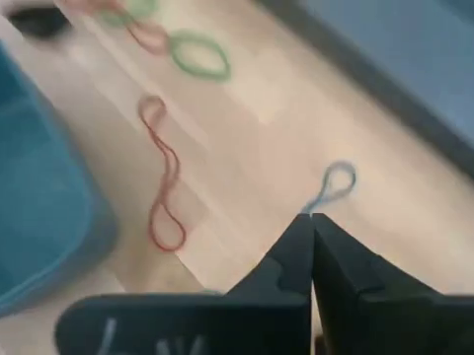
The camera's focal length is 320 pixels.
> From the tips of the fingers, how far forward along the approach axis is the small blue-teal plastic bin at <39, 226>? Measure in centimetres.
~14.2 cm
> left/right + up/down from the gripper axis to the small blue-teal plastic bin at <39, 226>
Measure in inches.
8.3 in to the left; 3.0 in down
